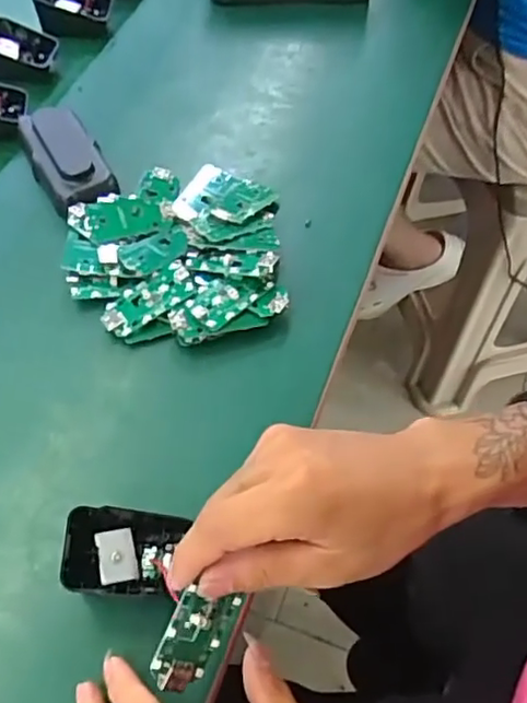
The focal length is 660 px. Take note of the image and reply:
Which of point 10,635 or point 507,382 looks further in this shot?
point 507,382

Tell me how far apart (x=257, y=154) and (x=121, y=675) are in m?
0.401

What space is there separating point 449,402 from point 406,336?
0.147 metres

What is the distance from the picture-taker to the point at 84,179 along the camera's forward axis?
0.488 m

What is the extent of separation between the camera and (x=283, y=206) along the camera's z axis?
513 mm

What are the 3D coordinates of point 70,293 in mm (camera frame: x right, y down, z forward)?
(-131, -39, 445)

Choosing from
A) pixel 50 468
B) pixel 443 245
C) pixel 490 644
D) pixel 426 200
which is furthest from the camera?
pixel 426 200

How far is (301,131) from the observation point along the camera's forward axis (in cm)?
57.0

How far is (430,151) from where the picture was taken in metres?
0.848

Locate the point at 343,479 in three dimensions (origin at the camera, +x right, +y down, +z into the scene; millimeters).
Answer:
(34, 54, 280)

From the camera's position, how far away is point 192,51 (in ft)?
2.007

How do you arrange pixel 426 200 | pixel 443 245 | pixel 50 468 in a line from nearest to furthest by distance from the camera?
pixel 50 468, pixel 443 245, pixel 426 200

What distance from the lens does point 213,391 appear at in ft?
1.391

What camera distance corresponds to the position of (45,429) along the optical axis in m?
0.402

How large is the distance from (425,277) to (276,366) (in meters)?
0.807

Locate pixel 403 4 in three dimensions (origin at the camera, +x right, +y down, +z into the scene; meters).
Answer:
(0.145, -0.359, 0.704)

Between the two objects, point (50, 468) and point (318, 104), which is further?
point (318, 104)

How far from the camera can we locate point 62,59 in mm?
609

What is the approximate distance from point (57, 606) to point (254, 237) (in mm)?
274

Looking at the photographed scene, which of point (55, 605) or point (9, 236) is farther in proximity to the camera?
point (9, 236)

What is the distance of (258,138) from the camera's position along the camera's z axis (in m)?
0.560

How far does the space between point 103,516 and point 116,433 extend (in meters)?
0.071

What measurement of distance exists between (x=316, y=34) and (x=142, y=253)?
338 millimetres
